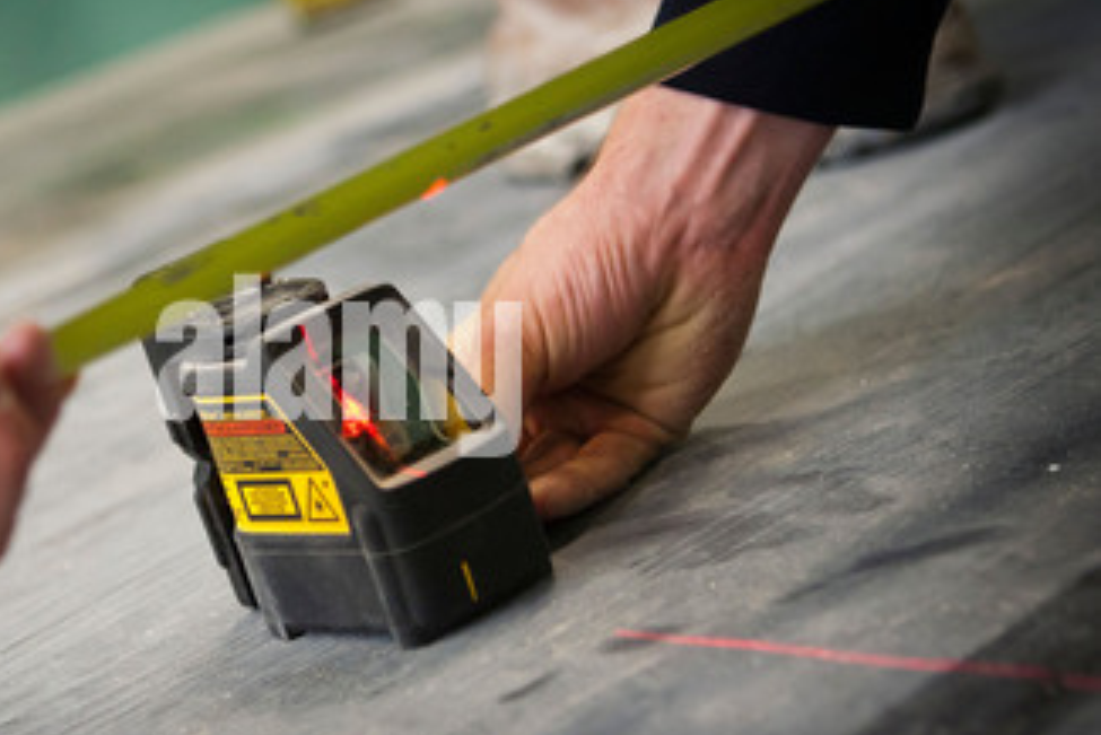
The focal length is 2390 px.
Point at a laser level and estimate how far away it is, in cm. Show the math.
Location: (347, 462)
Opposite edges: (194, 316), (496, 604)
Apparent size = √((496 − 194)² + (604 − 316)²) = 417 px
Physical size ≈ 11.0 cm
Depth = focal length × physical size / apparent size = 2390 × 11.0 / 417 = 63.0 cm
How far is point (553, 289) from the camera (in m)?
0.69
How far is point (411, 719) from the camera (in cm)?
60.5
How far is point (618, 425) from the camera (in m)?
0.72
